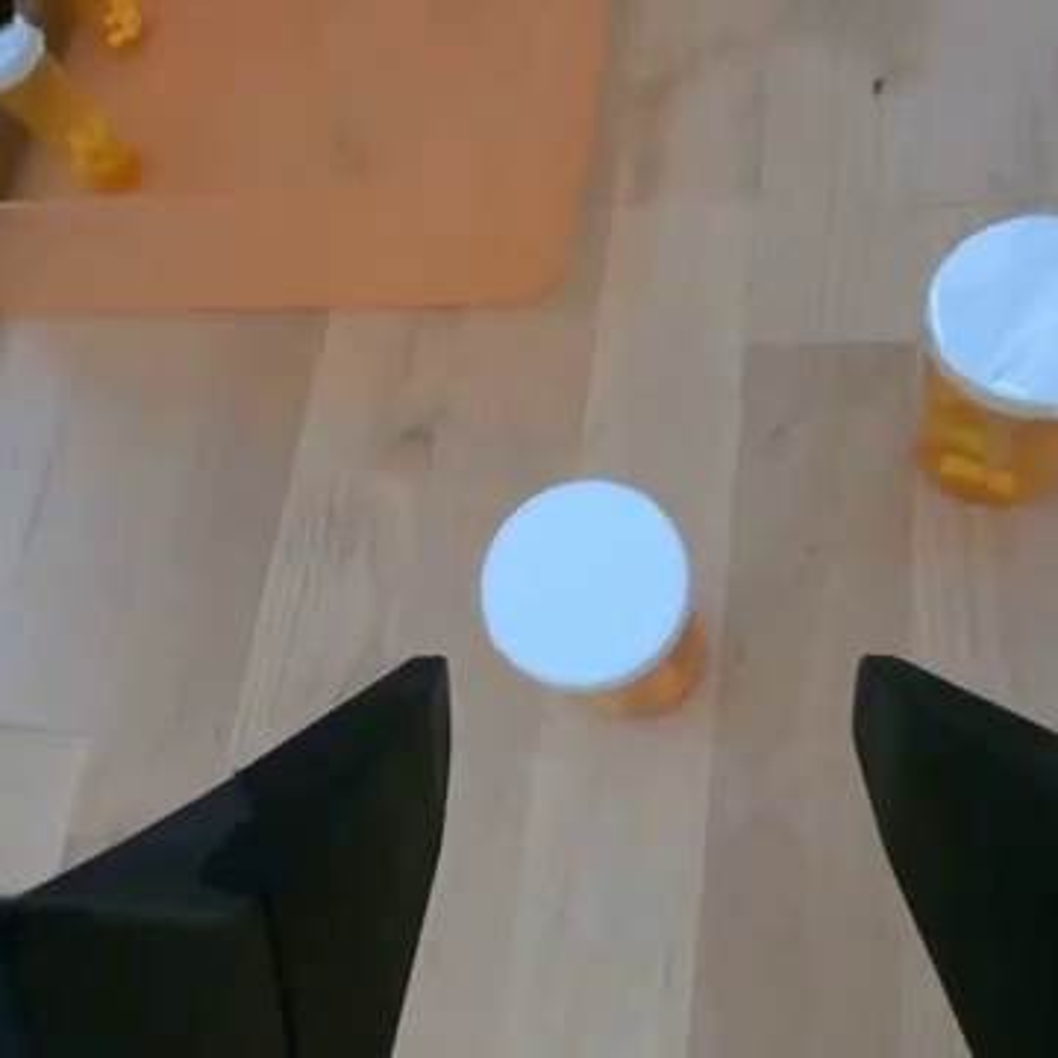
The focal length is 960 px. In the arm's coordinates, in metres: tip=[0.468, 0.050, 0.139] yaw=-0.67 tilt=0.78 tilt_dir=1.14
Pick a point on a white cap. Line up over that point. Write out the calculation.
White cap: at (586, 556)
Going straight down, the gripper lands at: (744, 832)
Error right in the picture ≈ -0.025 m
Error up in the picture ≈ 0.049 m
Picture right, in the arm's axes = (cos(yaw), sin(yaw)) = (cos(-0.67), sin(-0.67)) = (0.784, -0.621)
Picture up, in the arm's axes = (-sin(yaw), cos(yaw)) = (0.621, 0.784)
Move = error right * picture right + error up * picture up = -0.025 * (0.784, -0.621) + 0.049 * (0.621, 0.784) = (0.011, 0.054) m
New position = tip + move = (0.468, 0.050) + (0.011, 0.054) = (0.479, 0.104) m
Length of the move = sqrt(0.011^2 + 0.054^2) = 0.055 m
Lined up before the move (within 0.02 m)? 0.055 >= 0.02, so no
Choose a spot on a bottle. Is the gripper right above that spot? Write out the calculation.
Bottle: at (7, 60)
Going straight down, the gripper lands at: (744, 832)
Error right in the picture ≈ -0.216 m
Error up in the picture ≈ 0.239 m
Picture right, in the arm's axes = (cos(yaw), sin(yaw)) = (cos(-0.67), sin(-0.67)) = (0.784, -0.621)
Picture up, in the arm's axes = (-sin(yaw), cos(yaw)) = (0.621, 0.784)
Move = error right * picture right + error up * picture up = -0.216 * (0.784, -0.621) + 0.239 * (0.621, 0.784) = (-0.021, 0.322) m
New position = tip + move = (0.468, 0.050) + (-0.021, 0.322) = (0.447, 0.372) m
Length of the move = sqrt((-0.021)^2 + 0.322^2) = 0.323 m
Lined up (within 0.02 m)? 0.323 >= 0.02, so no
